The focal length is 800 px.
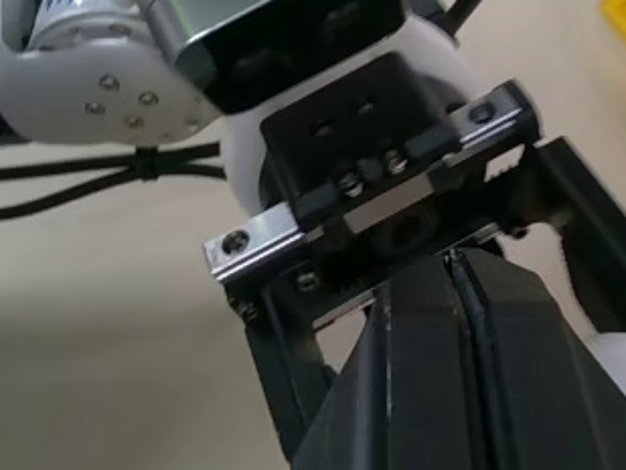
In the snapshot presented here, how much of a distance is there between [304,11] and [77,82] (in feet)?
0.385

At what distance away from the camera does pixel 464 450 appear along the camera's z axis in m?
0.061

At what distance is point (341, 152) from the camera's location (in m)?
0.176

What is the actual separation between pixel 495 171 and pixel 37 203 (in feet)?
0.825

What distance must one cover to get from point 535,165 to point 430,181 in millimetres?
26

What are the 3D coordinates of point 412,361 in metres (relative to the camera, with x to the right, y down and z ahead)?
(0.009, 0.011, 0.069)

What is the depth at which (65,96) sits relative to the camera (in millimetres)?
252

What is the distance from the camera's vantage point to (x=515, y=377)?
6.6cm

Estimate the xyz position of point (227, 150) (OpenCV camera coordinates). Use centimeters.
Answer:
(-2.1, -2.2, 21.0)

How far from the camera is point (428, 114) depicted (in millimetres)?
174

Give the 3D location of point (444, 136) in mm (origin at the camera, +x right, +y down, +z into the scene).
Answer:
(28, -21, 170)

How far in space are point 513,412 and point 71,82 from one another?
21.2 centimetres

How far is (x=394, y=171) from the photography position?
17.1 centimetres

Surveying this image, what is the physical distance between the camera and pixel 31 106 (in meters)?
0.256

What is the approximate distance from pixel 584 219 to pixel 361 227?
49mm

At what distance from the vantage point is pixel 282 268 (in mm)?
176

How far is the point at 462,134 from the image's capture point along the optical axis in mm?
172
